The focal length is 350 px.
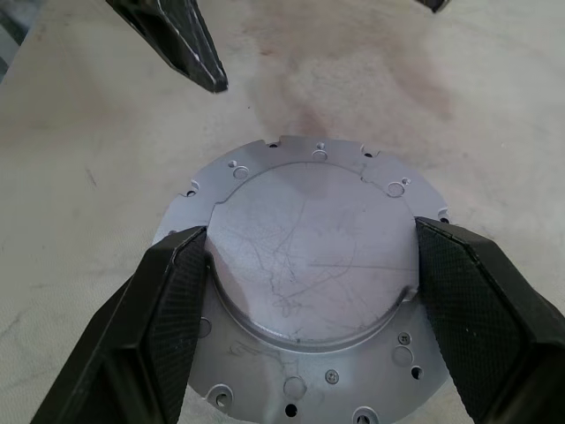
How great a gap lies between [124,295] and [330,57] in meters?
0.17

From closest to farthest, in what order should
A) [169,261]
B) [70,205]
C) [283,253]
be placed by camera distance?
[169,261] → [283,253] → [70,205]

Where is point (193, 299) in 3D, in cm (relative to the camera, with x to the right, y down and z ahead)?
(-2.0, 2.1, 8.4)

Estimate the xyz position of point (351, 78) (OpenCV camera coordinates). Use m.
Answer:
(0.038, -0.068, 0.178)

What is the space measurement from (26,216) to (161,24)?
10.0 cm

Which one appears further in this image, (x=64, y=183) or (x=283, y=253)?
(x=64, y=183)

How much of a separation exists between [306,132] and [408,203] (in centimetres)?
7.1

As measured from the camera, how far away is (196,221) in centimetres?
10.2

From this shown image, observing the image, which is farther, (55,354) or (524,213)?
(524,213)

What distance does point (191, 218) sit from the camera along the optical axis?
103 mm

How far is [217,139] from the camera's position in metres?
0.16

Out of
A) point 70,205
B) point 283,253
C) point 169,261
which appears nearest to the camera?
point 169,261

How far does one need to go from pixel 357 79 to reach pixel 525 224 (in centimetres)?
10.1

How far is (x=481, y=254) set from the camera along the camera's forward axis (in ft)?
0.23

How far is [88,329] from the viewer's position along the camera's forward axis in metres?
0.06

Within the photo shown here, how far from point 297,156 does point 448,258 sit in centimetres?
5.4

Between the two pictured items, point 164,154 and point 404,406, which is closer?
point 404,406

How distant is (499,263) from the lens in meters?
0.07

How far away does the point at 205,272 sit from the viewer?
9.4 cm

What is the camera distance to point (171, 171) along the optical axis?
0.484ft

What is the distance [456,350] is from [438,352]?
0.01 metres

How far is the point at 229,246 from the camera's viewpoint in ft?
0.31

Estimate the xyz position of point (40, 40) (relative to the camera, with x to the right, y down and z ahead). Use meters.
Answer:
(-0.133, -0.096, 0.192)
